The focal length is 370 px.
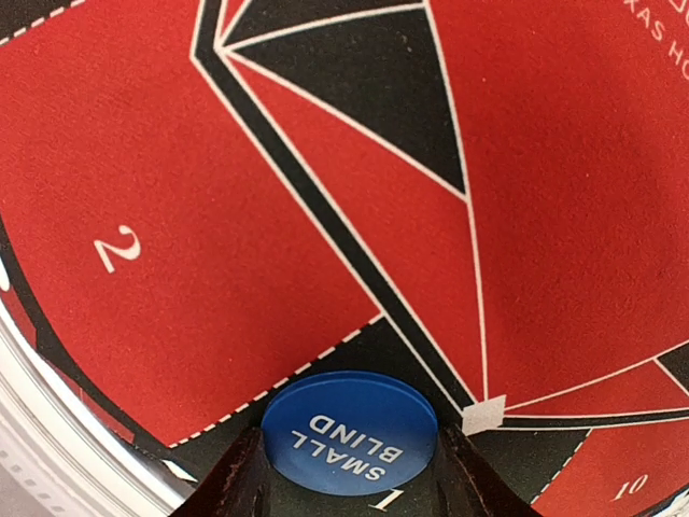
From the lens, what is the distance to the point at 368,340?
82mm

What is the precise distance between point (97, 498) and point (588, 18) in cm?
24.6

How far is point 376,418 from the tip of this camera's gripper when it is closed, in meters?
0.01

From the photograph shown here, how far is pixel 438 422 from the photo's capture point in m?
0.09

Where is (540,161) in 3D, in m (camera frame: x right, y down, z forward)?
(0.041, -0.020, 0.068)

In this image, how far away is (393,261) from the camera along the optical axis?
2.98 inches

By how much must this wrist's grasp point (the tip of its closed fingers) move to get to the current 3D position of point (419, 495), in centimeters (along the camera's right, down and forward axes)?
(2.3, 2.6, 0.8)

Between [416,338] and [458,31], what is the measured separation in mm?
66

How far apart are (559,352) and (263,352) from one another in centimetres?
7.6

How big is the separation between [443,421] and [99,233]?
10.1 centimetres

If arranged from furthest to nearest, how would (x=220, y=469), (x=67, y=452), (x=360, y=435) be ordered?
(x=67, y=452)
(x=360, y=435)
(x=220, y=469)

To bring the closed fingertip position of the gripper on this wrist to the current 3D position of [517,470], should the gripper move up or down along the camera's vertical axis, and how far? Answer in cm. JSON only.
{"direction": "down", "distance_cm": 1.9}

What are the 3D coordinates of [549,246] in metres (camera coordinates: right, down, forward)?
(0.046, -0.002, 0.074)

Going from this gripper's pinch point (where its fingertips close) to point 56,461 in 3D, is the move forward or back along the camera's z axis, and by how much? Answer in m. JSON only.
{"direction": "forward", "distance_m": 0.019}

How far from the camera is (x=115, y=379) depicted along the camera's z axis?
90 mm

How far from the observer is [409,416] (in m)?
0.09

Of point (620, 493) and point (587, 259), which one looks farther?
point (620, 493)

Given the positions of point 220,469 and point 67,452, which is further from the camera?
point 67,452

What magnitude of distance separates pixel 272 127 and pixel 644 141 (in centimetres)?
8.5

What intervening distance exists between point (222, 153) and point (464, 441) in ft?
0.28

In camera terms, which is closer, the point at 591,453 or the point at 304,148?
the point at 304,148

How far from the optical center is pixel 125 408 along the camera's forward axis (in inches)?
3.71

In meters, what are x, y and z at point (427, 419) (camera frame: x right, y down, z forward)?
(0.021, 0.042, 0.086)

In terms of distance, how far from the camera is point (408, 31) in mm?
61

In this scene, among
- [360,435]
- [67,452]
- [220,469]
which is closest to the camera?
[220,469]

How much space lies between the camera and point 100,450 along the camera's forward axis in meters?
0.11

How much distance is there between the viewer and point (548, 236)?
73mm
